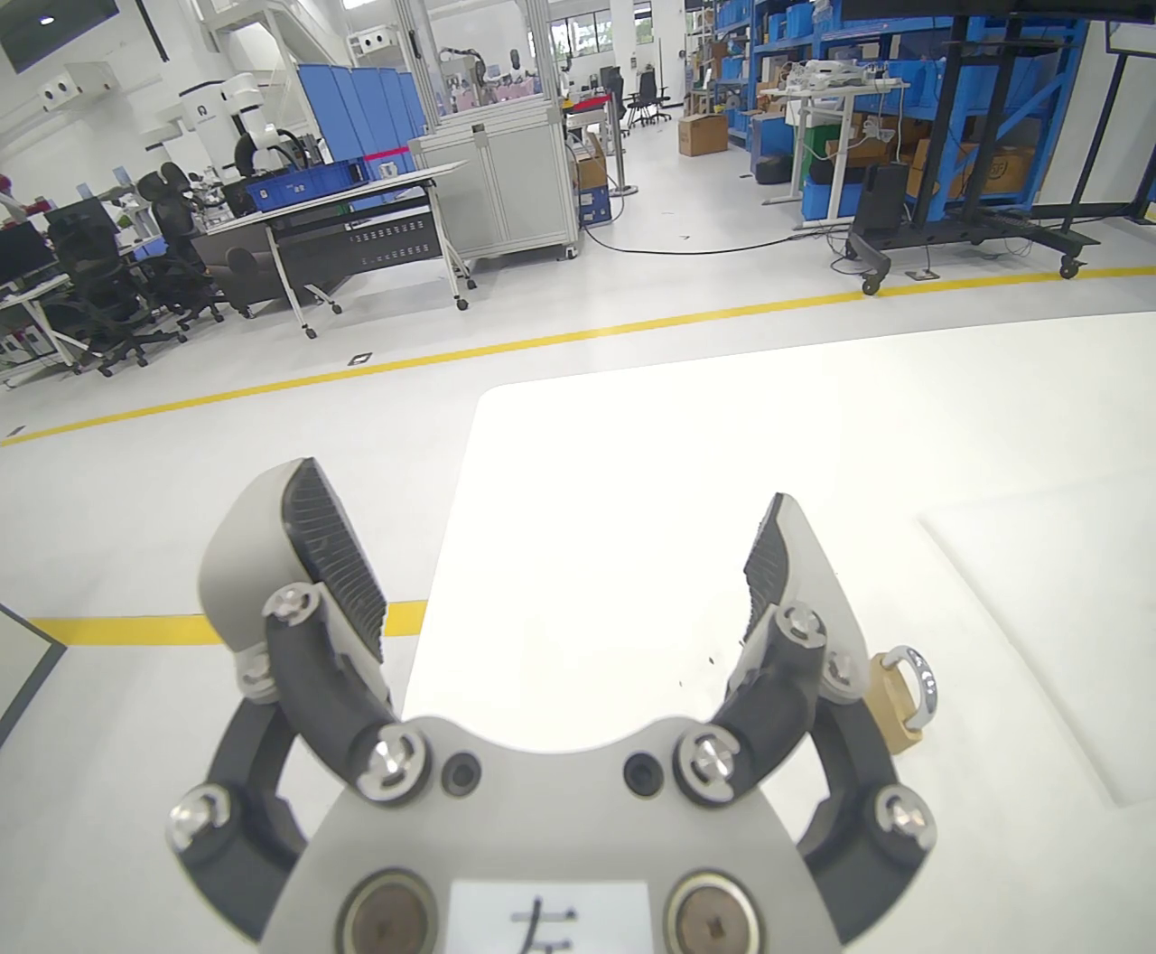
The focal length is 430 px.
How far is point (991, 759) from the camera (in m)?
0.211
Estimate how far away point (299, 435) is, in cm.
200.2
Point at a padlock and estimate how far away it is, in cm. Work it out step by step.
Pixel: (900, 720)
Edges: (882, 653), (922, 735)
Apparent size = sqrt((922 - 882)^2 + (735 - 653)^2) = 91 px
True size ≈ 4.5 cm
Depth = focal length * true size / apparent size = 430 * 4.5 / 91 = 21.3 cm
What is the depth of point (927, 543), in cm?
30.3
